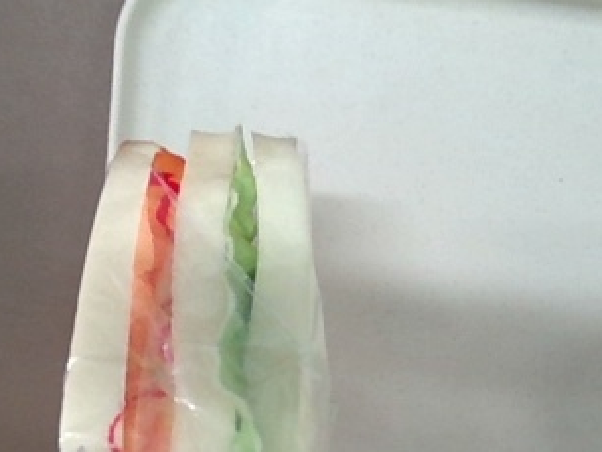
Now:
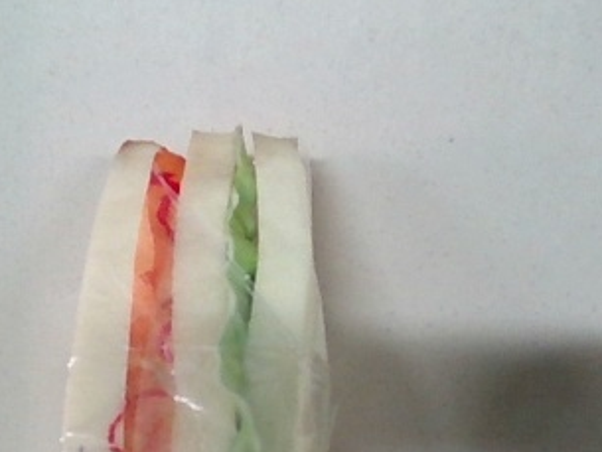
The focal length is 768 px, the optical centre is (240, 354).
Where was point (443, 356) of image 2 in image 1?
[538, 337]
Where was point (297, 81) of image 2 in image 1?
[448, 128]
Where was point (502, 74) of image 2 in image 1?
out of view
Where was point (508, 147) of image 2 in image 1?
[601, 187]
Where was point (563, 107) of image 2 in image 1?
out of view
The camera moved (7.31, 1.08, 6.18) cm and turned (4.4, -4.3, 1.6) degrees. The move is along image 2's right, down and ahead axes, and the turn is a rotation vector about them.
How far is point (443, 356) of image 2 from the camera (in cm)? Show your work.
In image 1: (538, 337)
Lens distortion: small
With the camera's turn undone = (538, 337) rotated by (-4.4, 4.3, -1.6) degrees = (607, 387)
Disparity in x = 607 − 443 = 164 px
Pixels from centre = 607 − 240 = 367 px
Depth = (focal length × move right − pixels from centre × move ahead) / disparity = (768 × 7.31 − 367 × 6.18) / 164 = (5614.08 − 2268.06) / 164 = 3346.02 / 164 = 20.4 cm
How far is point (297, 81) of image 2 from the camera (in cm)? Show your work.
In image 1: (448, 128)
Lens distortion: small
With the camera's turn undone = (448, 128) rotated by (-4.4, 4.3, -1.6) degrees = (501, 180)
Disparity in x = 501 − 297 = 204 px
Pixels from centre = 501 − 240 = 261 px
Depth = (focal length × move right − pixels from centre × move ahead) / disparity = (768 × 7.31 − 261 × 6.18) / 204 = (5614.08 − 1612.98) / 204 = 4001.1 / 204 = 19.6 cm
